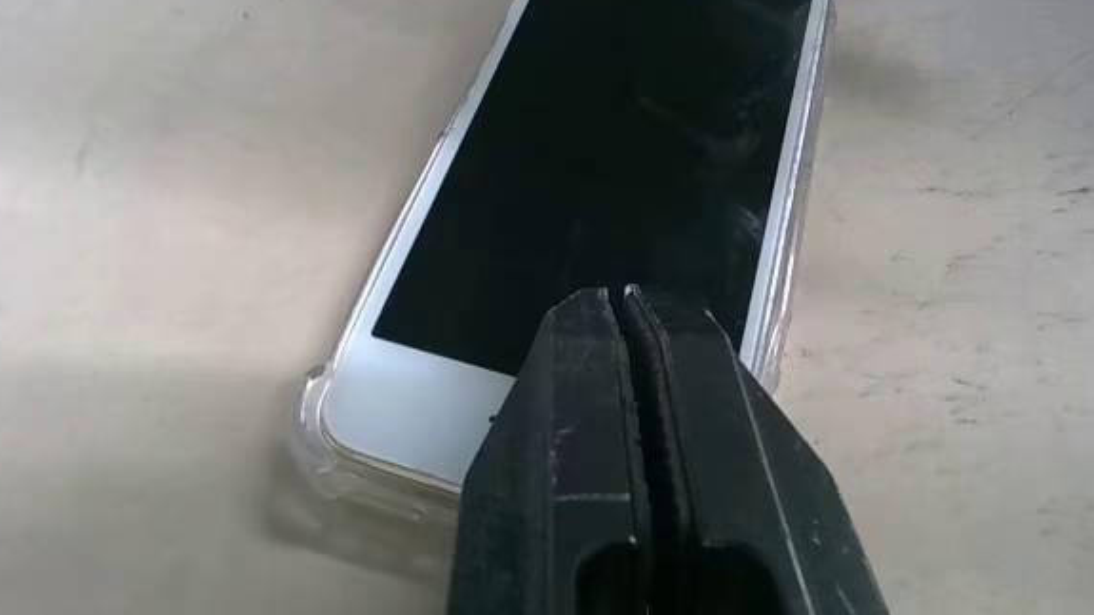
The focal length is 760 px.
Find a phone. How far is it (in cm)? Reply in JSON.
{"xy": [623, 145], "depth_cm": 12.5}
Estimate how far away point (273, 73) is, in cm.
14.8
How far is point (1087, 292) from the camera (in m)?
0.115
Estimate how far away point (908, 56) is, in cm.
14.5
